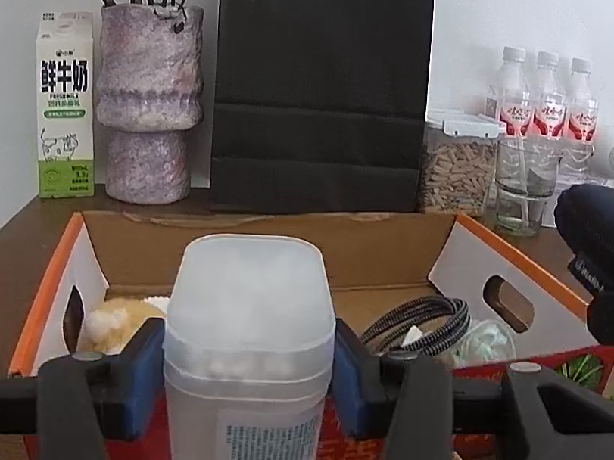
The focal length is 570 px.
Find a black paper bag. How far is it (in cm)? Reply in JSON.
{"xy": [325, 32], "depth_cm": 64.8}
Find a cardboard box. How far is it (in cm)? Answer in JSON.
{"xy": [384, 260], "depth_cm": 48.9}
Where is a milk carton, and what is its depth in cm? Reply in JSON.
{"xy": [63, 41], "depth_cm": 65.8}
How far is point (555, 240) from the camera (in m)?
0.644
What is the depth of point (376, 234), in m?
0.481
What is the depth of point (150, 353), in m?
0.116
